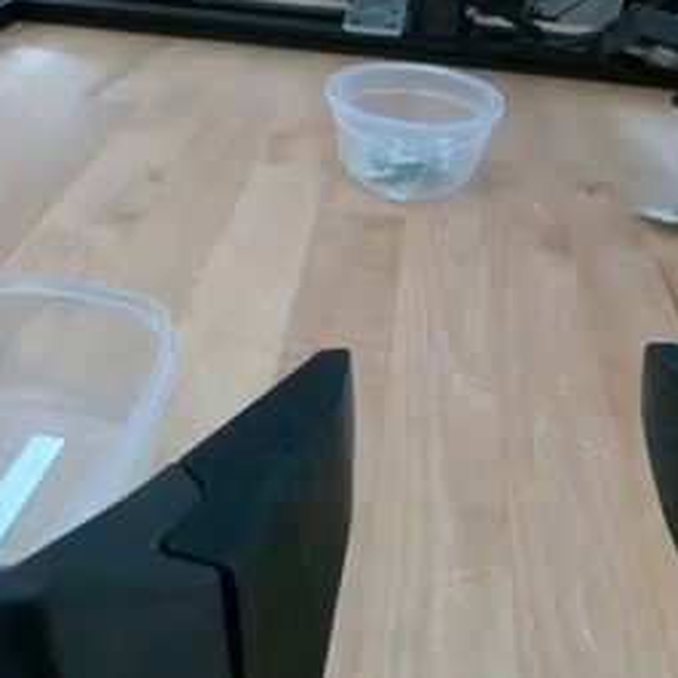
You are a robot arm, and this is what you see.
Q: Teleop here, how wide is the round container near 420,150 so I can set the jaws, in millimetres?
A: 88 millimetres
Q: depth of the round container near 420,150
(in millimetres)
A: 499 millimetres
